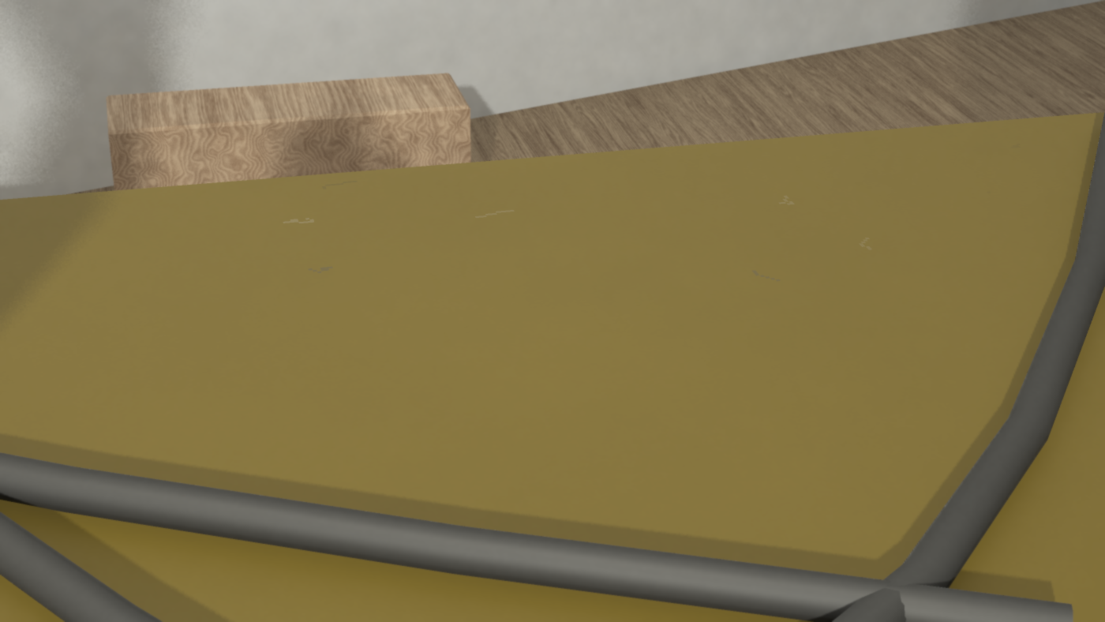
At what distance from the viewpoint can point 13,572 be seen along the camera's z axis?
0.208m

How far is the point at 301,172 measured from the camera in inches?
85.30

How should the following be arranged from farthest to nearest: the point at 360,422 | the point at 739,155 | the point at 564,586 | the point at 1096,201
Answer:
the point at 739,155 > the point at 1096,201 > the point at 360,422 > the point at 564,586

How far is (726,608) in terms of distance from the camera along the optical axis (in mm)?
209

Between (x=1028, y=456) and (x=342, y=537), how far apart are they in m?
0.098

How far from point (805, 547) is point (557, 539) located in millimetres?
35

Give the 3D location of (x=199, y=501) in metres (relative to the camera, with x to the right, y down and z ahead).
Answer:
(-0.047, 0.025, 0.220)

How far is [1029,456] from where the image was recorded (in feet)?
0.779

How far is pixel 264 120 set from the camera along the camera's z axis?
2.125m

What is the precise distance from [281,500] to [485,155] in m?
2.484

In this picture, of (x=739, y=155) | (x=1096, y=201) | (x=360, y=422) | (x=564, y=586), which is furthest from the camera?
(x=739, y=155)

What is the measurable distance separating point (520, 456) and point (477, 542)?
0.031 meters

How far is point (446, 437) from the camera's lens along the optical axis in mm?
246

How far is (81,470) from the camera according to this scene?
22.5 cm

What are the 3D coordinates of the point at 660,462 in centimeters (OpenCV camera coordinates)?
(1.6, 2.2, 24.2)

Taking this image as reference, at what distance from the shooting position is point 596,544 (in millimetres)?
213

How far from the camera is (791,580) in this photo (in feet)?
0.680

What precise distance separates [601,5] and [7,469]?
270.7 centimetres

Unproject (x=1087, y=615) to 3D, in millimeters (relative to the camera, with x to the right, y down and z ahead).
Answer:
(68, 39, 212)

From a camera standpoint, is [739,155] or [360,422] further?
[739,155]

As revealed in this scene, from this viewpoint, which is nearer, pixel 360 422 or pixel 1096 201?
pixel 360 422

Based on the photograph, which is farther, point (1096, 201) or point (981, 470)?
point (1096, 201)

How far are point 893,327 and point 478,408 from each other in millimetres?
75
